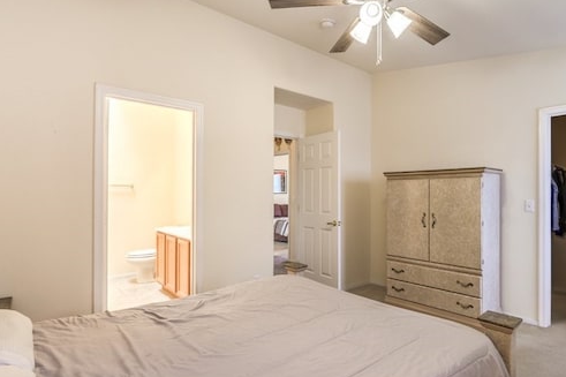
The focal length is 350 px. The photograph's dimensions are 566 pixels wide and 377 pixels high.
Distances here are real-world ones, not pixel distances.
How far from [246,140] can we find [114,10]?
4.62ft

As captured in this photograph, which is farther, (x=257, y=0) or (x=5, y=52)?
(x=257, y=0)

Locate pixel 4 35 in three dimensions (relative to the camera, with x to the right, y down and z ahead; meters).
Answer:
(-1.63, -0.90, 2.15)

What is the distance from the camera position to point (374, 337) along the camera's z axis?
1.48 metres

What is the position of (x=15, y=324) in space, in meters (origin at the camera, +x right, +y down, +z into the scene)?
(-0.96, 0.49, 1.40)

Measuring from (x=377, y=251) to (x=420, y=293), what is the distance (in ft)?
3.71

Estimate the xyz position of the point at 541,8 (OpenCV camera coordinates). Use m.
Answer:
(1.98, -1.38, 2.50)

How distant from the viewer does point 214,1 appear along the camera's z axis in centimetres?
286

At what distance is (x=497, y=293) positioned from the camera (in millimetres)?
3405

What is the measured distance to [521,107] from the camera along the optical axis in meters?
3.37

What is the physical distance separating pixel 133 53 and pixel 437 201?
2.94m

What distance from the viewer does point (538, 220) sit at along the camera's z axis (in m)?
3.29

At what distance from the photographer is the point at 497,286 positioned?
3412mm

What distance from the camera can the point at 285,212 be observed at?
336 inches

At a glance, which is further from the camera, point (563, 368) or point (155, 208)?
point (155, 208)

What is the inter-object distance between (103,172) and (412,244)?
2.85 metres

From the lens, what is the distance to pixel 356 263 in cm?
452

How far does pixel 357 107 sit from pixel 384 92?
1.37 feet

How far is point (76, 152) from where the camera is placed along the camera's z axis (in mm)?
2418

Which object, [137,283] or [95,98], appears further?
[137,283]

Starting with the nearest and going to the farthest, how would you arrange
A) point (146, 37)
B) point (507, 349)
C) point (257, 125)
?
point (507, 349) → point (146, 37) → point (257, 125)

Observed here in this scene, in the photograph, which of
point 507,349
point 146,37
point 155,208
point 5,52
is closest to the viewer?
point 507,349

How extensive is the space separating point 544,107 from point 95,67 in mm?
3894
